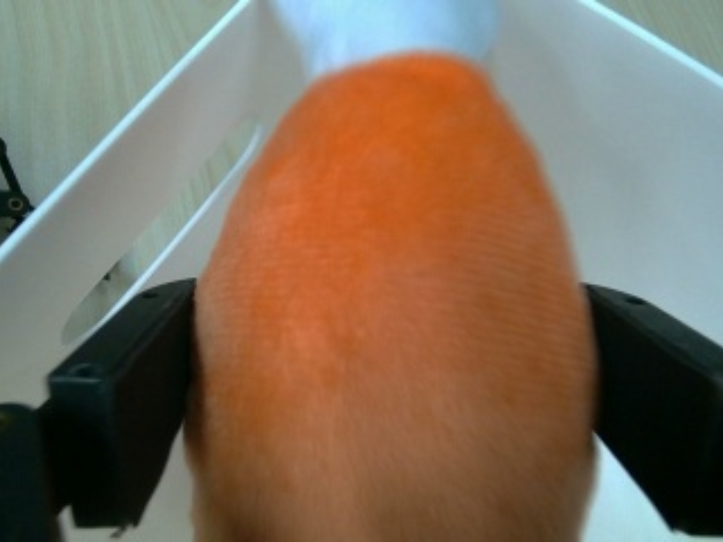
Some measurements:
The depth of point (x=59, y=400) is 6.0 cm.
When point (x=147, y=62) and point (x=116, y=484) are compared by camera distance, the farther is point (x=147, y=62).
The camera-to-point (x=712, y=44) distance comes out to 31.3 cm.
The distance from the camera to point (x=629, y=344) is 8.1 cm.
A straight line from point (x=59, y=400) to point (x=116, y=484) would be 1.4 cm long.
